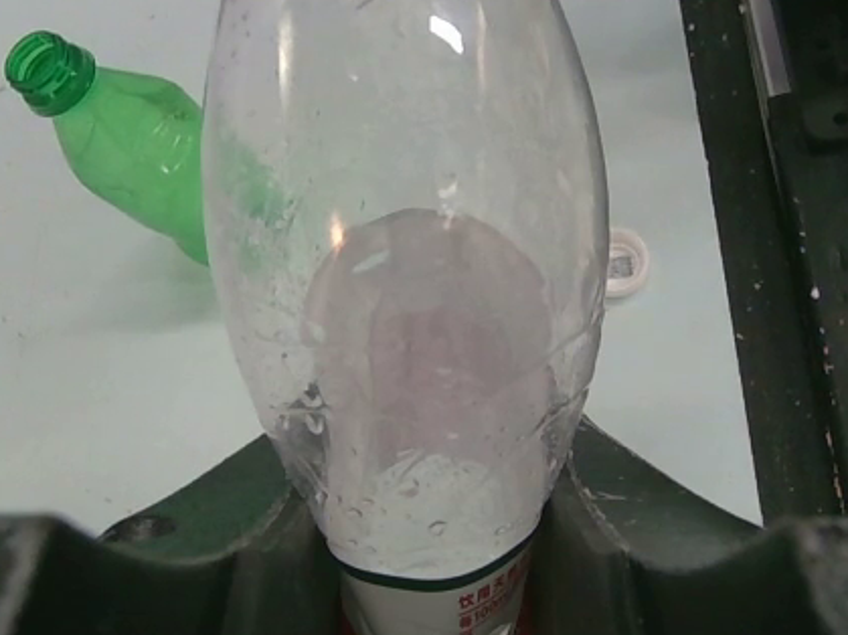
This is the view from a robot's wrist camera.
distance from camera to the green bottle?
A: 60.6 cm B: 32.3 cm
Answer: B
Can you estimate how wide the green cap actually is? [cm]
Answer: 3.2 cm
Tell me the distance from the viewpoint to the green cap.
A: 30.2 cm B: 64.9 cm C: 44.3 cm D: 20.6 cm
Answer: A
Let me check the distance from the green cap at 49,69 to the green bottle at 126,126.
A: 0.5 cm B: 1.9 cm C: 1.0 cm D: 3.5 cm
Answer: D
